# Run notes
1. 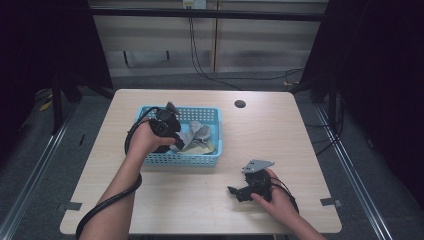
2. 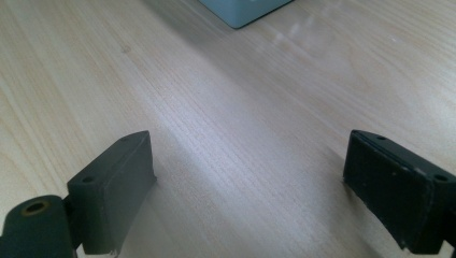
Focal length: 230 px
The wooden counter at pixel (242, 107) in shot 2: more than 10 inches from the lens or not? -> Nope
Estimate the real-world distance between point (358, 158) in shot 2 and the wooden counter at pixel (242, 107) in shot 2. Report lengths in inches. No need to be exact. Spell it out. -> Two inches
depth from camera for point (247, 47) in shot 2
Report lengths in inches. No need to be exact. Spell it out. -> Five inches
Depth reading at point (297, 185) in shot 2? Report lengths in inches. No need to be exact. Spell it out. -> Four inches
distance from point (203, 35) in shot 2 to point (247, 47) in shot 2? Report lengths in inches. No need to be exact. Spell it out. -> One inch
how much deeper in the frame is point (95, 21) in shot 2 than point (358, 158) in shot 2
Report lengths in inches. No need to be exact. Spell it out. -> Three inches
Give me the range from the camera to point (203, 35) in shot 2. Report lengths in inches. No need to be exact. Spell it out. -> Six inches
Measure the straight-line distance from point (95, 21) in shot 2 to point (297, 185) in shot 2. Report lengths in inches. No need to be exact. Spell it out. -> Six inches
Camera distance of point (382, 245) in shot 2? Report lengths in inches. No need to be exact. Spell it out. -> Three inches
